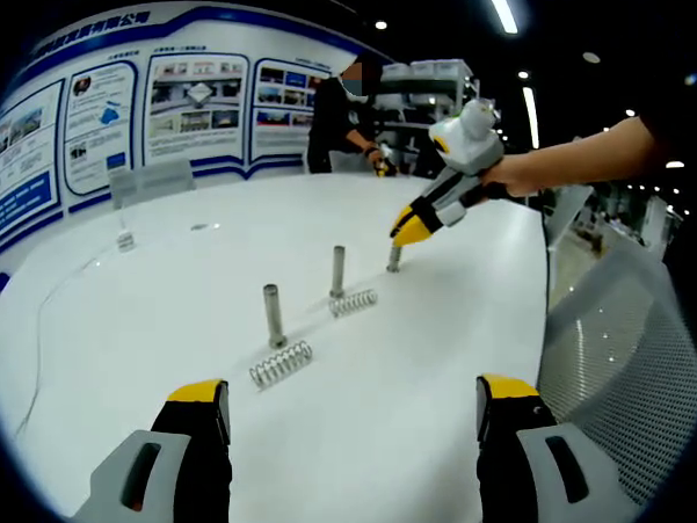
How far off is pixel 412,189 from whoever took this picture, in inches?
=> 42.3 in
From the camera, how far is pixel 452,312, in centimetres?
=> 26.2 cm
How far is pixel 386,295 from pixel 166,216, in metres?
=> 0.615 m
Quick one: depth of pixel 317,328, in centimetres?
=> 22.6 cm
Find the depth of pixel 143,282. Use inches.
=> 10.1 in
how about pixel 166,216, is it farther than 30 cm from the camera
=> yes
